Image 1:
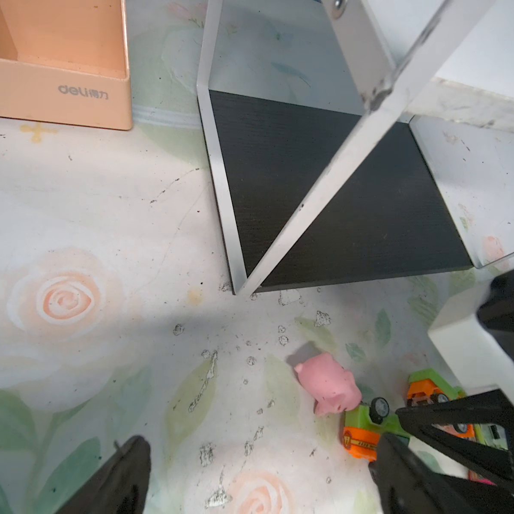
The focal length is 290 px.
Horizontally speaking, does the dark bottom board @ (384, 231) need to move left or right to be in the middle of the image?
Left
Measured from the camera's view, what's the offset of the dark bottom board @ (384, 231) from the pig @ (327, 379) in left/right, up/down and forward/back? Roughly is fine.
Right: 0.08 m, up: 0.11 m, forward: 0.08 m
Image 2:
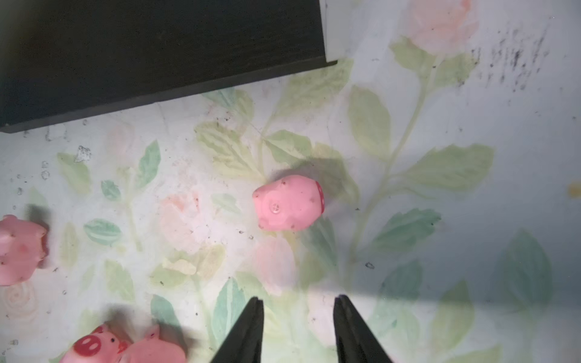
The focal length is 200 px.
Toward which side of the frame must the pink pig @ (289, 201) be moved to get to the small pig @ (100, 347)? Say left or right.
Left
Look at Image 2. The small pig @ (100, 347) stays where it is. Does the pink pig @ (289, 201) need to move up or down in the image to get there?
Down
